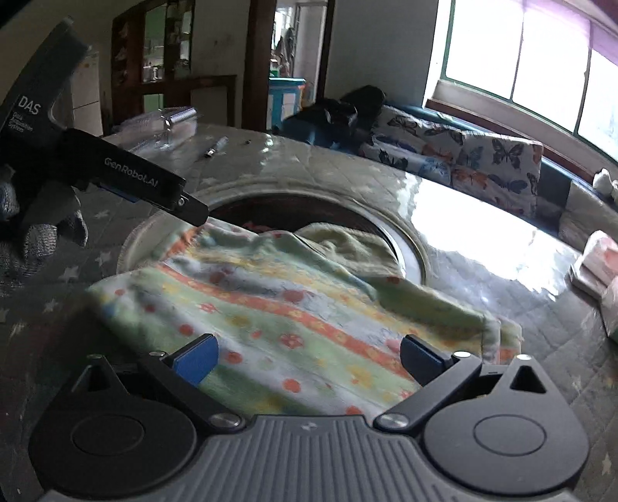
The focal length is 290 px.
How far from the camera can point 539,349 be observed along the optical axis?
19.7 centimetres

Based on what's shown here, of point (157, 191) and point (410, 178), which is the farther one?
point (410, 178)

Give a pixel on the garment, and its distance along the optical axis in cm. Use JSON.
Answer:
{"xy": [290, 294], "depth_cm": 19.7}

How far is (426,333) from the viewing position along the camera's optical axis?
19.5 cm

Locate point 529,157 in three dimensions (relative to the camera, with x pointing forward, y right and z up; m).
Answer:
(1.274, 1.352, 0.674)

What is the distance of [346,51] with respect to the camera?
5.545ft

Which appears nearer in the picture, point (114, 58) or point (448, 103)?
point (448, 103)

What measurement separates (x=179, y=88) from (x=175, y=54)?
0.964 meters

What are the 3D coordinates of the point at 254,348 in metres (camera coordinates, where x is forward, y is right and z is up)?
(0.159, -0.032, -0.047)

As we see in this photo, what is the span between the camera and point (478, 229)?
365 mm

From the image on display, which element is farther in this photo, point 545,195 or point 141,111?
point 141,111

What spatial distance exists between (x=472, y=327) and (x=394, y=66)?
6.845 ft

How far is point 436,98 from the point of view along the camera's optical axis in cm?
199.3

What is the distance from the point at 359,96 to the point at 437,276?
1815 millimetres

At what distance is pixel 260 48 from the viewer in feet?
6.707

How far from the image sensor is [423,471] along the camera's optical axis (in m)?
0.039

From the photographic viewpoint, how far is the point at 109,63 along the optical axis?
272.0 cm

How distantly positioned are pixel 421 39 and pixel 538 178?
121.4 centimetres
